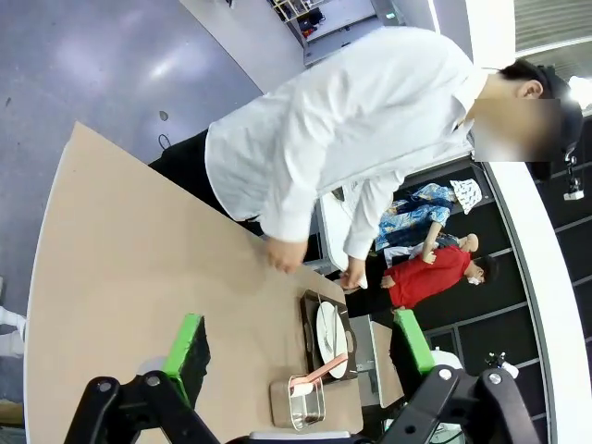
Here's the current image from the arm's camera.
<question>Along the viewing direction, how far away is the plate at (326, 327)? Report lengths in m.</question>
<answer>1.036 m.</answer>
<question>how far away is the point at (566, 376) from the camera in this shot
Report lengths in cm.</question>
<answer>278.3 cm.</answer>
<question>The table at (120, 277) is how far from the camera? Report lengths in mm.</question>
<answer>434 mm.</answer>
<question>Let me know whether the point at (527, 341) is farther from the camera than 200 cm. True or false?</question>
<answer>True.</answer>
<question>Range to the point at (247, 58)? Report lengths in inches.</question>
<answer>118.9 in.</answer>
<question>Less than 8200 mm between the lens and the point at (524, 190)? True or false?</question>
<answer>True.</answer>
